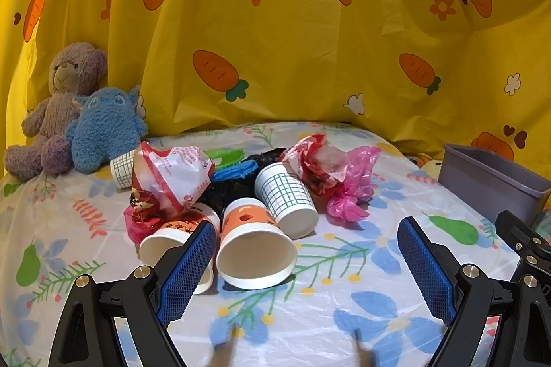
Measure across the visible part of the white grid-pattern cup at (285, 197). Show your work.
True span ≈ 9.6 cm
Endpoints: (264, 168), (310, 232)
Apparent span = √((310 - 264)² + (232 - 168)²) = 79 px
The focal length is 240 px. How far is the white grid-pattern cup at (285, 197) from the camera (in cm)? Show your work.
Depth = focal length · true span / apparent span = 240 · 9.6 / 79 = 29.2 cm
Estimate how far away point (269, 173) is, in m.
0.292
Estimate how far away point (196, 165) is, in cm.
20.2
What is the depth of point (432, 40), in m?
0.579
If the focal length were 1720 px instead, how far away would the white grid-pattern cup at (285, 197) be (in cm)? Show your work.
Depth = focal length · true span / apparent span = 1720 · 9.6 / 79 = 209.0 cm
